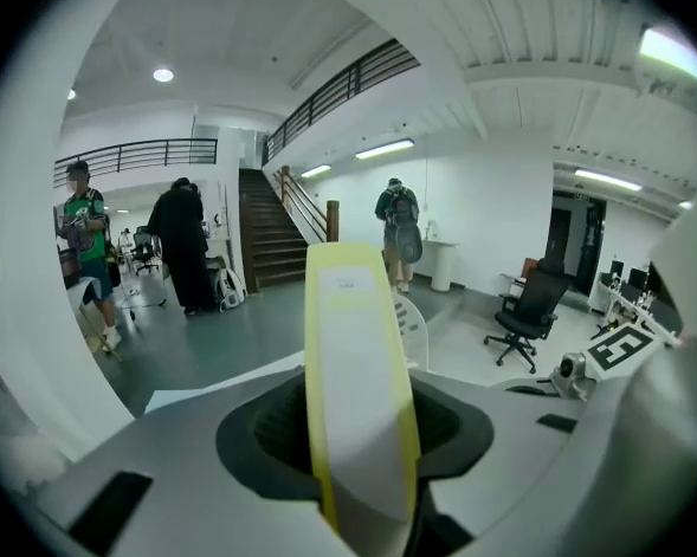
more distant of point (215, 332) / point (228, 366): Point (215, 332).
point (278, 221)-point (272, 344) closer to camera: Point (272, 344).
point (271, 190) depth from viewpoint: 424 cm.
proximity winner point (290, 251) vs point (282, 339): Point (282, 339).
